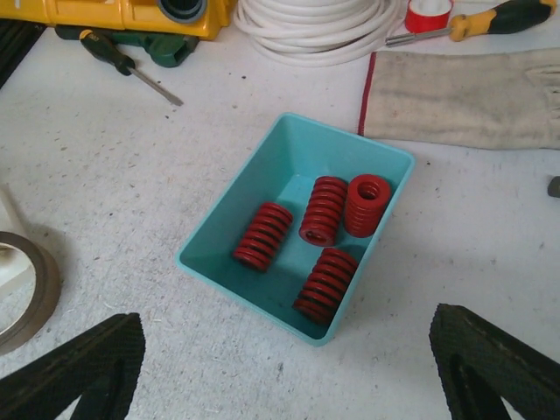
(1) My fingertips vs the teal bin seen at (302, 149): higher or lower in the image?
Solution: In the image, the fingertips appear lower than the teal bin seen at (302, 149).
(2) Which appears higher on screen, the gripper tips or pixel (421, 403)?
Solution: The gripper tips are higher in the photo.
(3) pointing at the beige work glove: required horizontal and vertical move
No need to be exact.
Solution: Right 8 inches / up 1 inch.
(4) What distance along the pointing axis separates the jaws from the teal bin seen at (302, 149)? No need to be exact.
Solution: 8 inches.
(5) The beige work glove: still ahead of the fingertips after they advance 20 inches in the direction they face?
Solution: No.
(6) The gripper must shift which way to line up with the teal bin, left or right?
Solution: Right.
